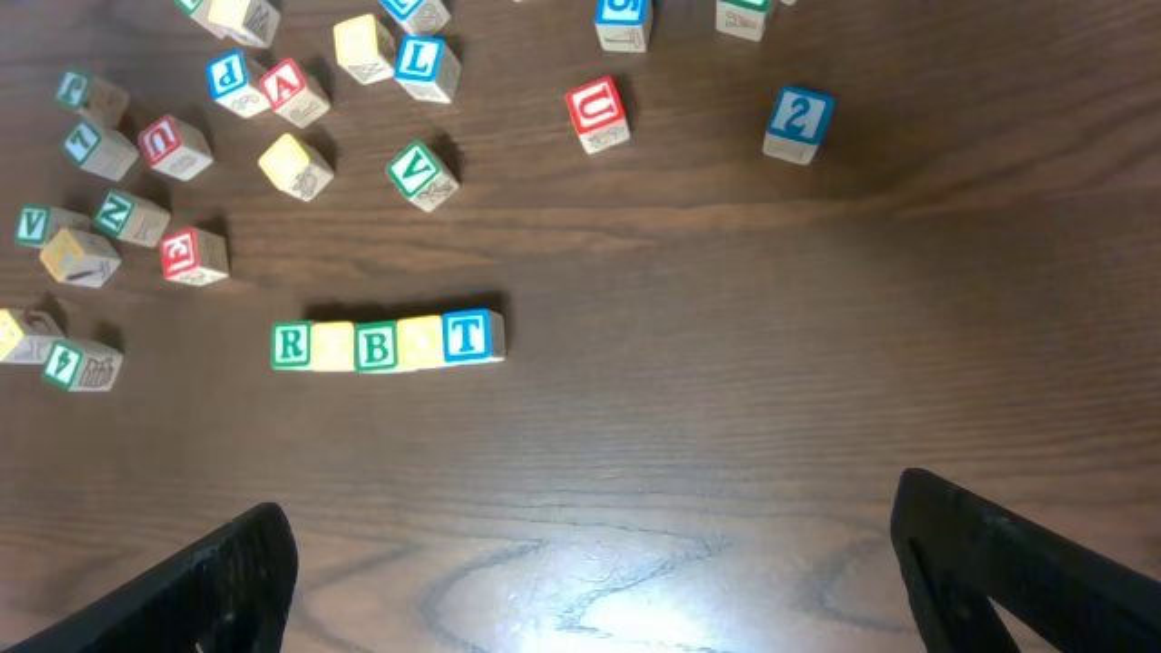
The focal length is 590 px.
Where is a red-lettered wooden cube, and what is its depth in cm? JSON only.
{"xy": [195, 263], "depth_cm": 40.4}
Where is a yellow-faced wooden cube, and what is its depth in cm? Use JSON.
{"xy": [332, 334], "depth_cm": 37.5}
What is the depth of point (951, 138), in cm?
33.8
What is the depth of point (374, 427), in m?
0.40
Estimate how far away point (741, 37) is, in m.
0.37
